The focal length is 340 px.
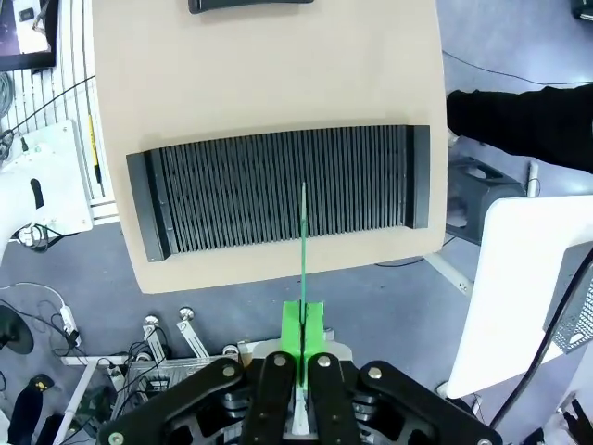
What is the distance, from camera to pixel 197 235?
1.762ft

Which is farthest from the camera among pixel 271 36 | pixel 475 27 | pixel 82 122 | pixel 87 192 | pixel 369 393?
pixel 475 27

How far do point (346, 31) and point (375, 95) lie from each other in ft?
0.393

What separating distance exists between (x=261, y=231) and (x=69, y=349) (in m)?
1.852

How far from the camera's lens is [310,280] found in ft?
5.471

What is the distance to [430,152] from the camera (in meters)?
0.565

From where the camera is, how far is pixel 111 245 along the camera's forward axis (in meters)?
1.469

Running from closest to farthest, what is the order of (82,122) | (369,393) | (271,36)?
1. (369,393)
2. (271,36)
3. (82,122)

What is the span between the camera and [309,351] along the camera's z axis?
0.113 metres

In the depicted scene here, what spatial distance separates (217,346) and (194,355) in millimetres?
154

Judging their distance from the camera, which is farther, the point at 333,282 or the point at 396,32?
the point at 333,282

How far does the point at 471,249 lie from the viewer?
1.695 m

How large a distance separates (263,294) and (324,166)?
48.25 inches

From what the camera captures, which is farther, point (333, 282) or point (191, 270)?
point (333, 282)

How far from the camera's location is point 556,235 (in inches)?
27.09

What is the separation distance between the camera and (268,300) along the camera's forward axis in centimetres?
167.5

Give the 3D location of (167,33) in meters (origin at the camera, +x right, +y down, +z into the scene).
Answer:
(-0.207, -0.318, 0.439)

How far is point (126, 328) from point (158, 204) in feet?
4.766

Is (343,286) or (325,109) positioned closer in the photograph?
(325,109)

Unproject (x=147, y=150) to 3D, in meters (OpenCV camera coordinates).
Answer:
(-0.245, -0.134, 0.501)

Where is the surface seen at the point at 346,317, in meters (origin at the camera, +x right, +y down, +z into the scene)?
(0.280, 0.471, 1.776)

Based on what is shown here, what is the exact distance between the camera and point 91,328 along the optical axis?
159.9 cm

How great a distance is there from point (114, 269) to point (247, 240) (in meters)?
1.284
